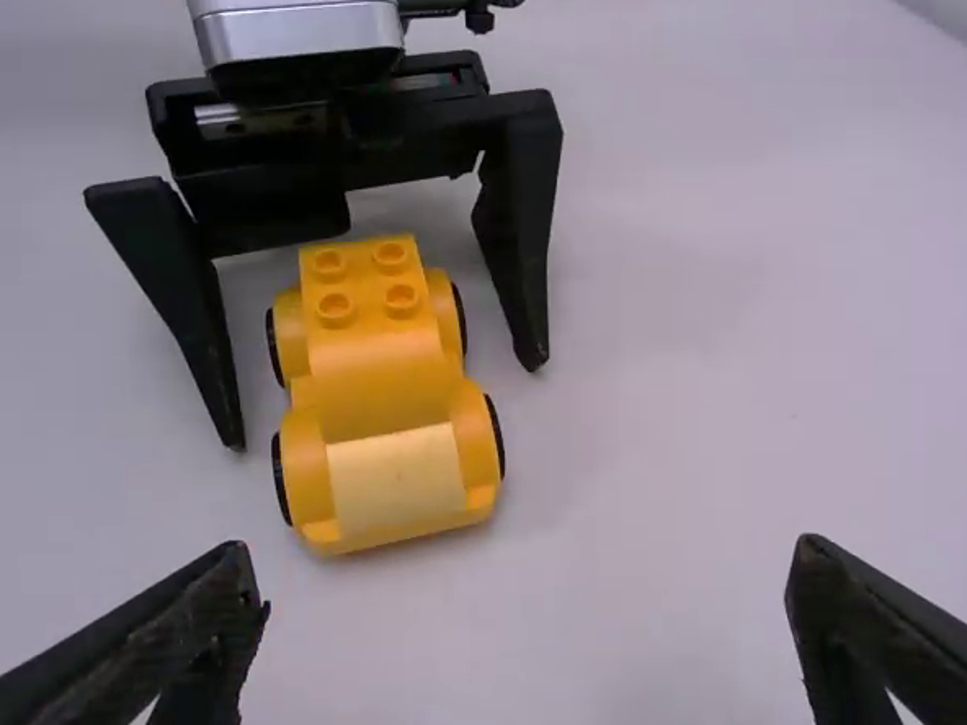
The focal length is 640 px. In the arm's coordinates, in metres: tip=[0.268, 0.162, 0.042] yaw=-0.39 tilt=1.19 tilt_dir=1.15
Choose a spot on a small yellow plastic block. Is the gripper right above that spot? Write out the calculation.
Small yellow plastic block: at (389, 446)
Going straight down, the gripper lands at: (497, 708)
Gap right in the picture ≈ -0.030 m
Gap up in the picture ≈ 0.048 m
Picture right, in the arm's axes = (cos(yaw), sin(yaw)) = (cos(-0.39), sin(-0.39)) = (0.925, -0.380)
Picture up, in the arm's axes = (-sin(yaw), cos(yaw)) = (0.380, 0.925)
Move = gap right × picture right + gap up × picture up = -0.030 × (0.925, -0.380) + 0.048 × (0.380, 0.925) = (-0.010, 0.056) m
Goal = tip + move = (0.268, 0.162) + (-0.010, 0.056) = (0.258, 0.218) m
Distance to move = √((-0.010)² + 0.056²) = 0.057 m
Lined up (within 0.02 m)? 0.057 ≥ 0.02, so no
